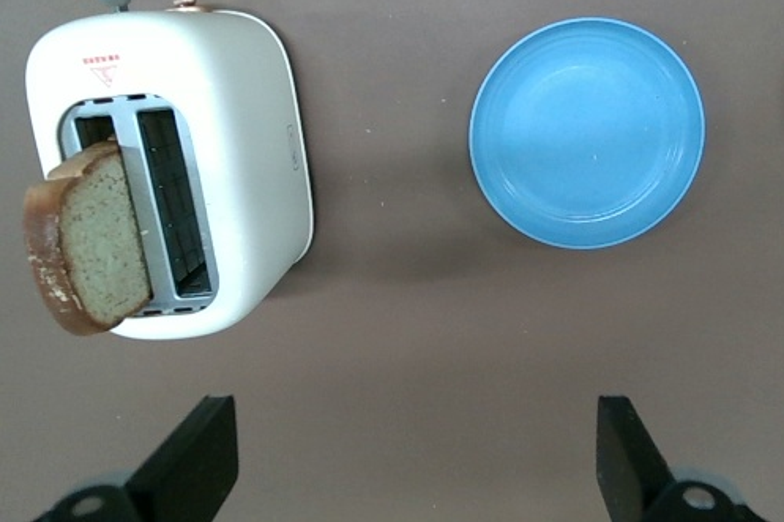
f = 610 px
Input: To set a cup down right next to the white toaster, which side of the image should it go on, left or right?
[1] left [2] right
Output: 1
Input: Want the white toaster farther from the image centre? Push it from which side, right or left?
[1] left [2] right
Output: 2
